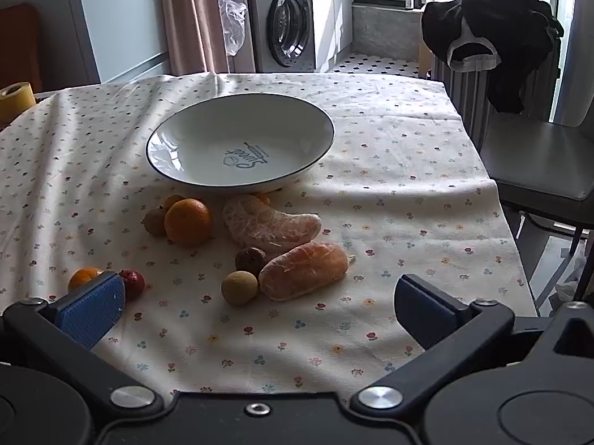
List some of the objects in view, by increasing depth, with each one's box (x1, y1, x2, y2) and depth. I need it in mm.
- orange fruit: [67, 267, 102, 291], 305 mm
- brown longan fruit: [221, 271, 259, 306], 310 mm
- peeled pomelo segment: [259, 243, 350, 302], 320 mm
- red fruit: [119, 270, 146, 302], 324 mm
- orange fruit: [165, 199, 213, 247], 360 mm
- peeled pomelo segment: [223, 195, 321, 256], 365 mm
- brown longan fruit: [142, 208, 166, 237], 384 mm
- white oval plate: [147, 93, 334, 193], 508 mm

